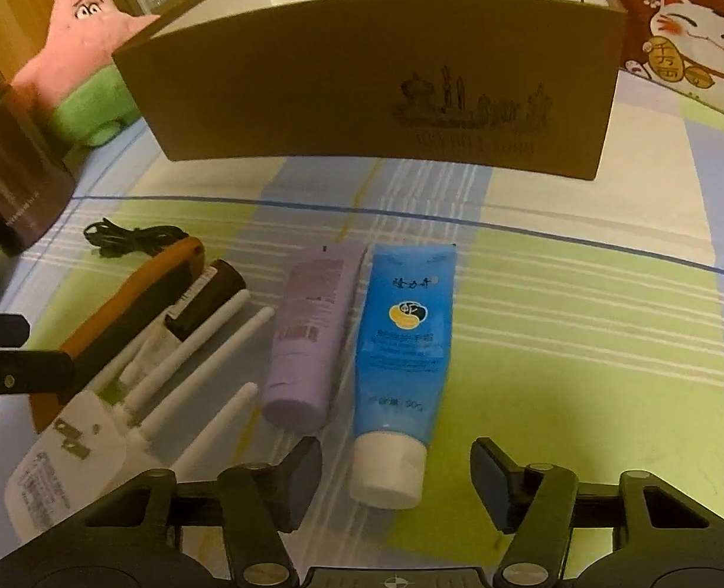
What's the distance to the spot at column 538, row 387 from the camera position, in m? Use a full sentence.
The spot at column 538, row 387 is at a depth of 0.18 m.
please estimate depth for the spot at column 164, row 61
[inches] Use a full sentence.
The spot at column 164, row 61 is at a depth of 10 in.
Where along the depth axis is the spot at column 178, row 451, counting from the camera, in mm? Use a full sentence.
The camera sees the spot at column 178, row 451 at a depth of 195 mm.
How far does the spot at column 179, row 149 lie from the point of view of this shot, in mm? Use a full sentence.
Seen from the camera, the spot at column 179, row 149 lies at a depth of 340 mm.
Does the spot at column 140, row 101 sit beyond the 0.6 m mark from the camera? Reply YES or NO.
NO
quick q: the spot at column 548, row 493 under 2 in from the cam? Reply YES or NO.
NO
